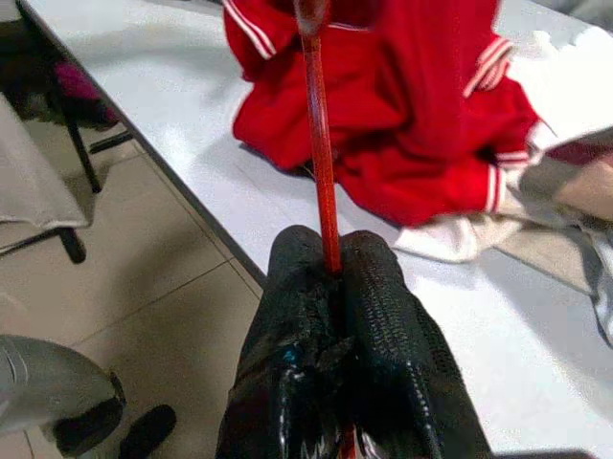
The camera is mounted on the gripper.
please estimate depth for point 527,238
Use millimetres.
Looks like 255mm.
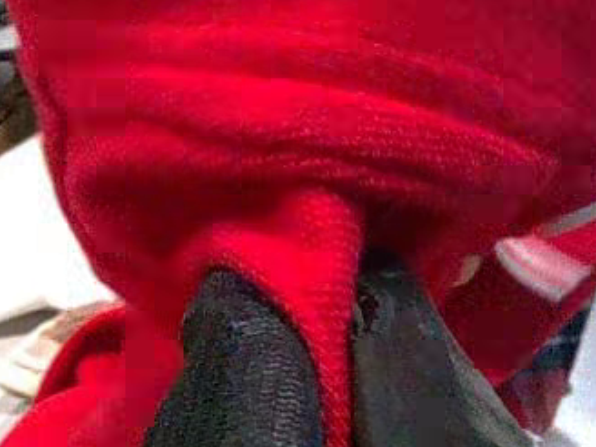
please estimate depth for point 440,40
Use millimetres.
Looks like 79mm.
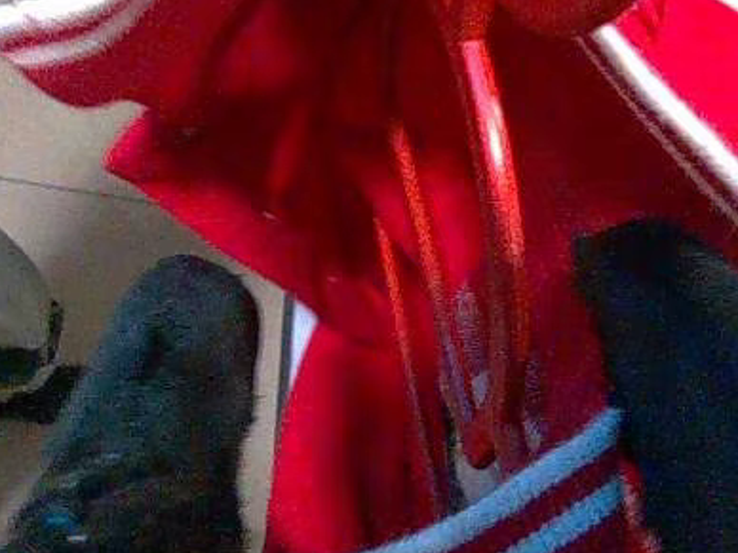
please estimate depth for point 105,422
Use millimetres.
Looks like 68mm.
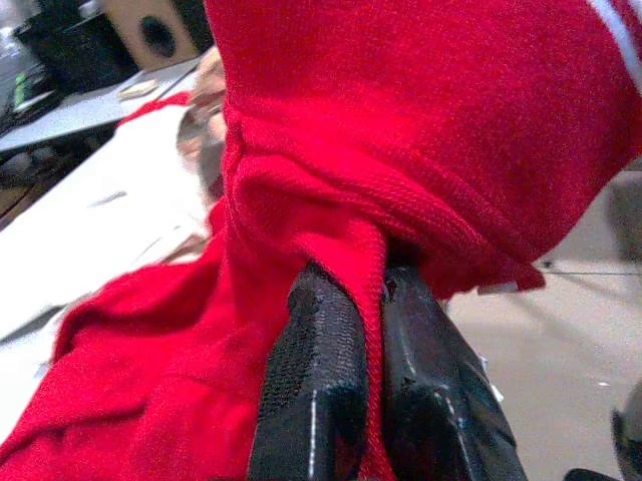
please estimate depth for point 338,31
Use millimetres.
Looks like 82mm.
